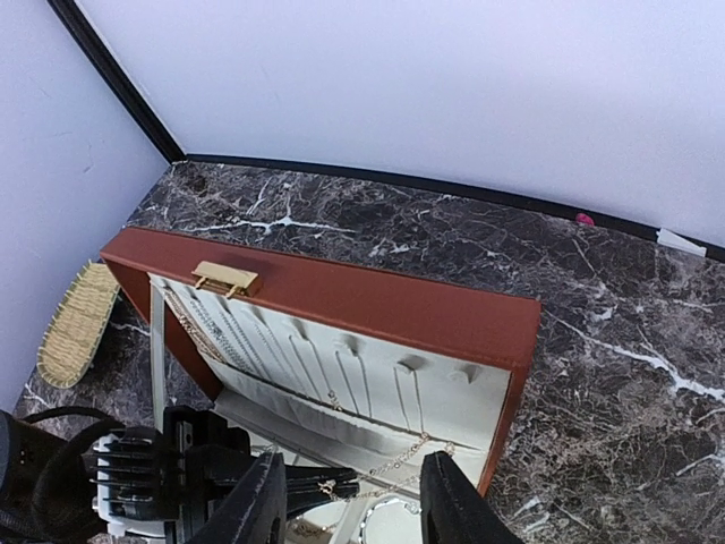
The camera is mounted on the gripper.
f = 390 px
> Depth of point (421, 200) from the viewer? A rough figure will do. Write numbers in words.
forty-four centimetres
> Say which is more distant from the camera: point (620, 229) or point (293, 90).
point (293, 90)
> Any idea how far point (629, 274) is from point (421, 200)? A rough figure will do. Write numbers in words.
twenty-four centimetres
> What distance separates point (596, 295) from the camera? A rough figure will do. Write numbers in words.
thirty-two centimetres
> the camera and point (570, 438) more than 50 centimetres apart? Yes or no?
no
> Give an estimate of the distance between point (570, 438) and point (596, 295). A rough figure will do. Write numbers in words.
fourteen centimetres
